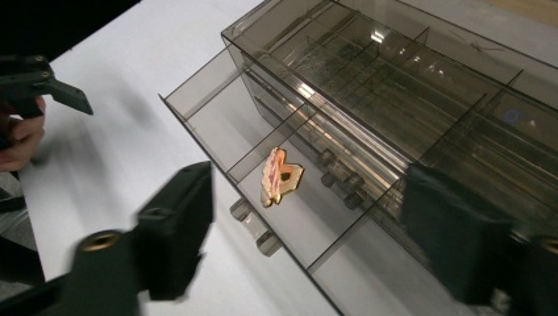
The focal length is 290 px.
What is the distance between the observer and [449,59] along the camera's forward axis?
8.68 inches

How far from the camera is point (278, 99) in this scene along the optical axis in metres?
0.213

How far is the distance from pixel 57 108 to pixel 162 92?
164 millimetres

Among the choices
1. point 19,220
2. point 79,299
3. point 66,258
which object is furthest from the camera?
point 19,220

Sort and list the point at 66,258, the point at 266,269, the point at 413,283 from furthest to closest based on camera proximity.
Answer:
the point at 66,258 > the point at 266,269 > the point at 413,283

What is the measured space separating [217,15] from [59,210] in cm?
30.6

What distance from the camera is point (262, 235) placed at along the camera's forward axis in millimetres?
148

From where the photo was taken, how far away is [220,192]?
10.49 inches

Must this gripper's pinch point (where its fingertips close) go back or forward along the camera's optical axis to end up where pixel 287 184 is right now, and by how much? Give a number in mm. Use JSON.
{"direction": "forward", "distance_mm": 50}

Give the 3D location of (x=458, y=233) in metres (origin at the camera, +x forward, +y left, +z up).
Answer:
(0.070, -0.044, -0.019)

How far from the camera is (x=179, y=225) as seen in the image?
0.225 feet

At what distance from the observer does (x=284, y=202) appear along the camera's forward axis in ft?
0.807

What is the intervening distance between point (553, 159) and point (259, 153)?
0.684 feet

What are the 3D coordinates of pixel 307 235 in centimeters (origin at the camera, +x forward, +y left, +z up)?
(22.9, -2.3, -6.2)

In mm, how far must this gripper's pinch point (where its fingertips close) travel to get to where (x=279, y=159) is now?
62

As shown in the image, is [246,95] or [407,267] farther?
[246,95]

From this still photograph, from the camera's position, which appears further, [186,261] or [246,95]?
[246,95]

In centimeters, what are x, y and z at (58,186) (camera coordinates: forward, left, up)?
(32.2, 24.9, -3.2)

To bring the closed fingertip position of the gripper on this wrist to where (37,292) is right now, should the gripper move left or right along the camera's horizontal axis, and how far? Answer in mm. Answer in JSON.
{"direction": "left", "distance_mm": 56}

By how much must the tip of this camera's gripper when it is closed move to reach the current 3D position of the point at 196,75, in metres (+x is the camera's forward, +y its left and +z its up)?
(0.088, 0.066, 0.064)

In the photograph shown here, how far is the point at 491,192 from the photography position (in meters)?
0.206

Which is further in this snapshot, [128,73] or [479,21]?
[128,73]

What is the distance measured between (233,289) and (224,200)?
7.5cm

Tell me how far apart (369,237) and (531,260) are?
0.532ft

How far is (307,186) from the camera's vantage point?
0.247 meters

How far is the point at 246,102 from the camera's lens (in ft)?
1.007

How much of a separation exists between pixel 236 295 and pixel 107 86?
325mm
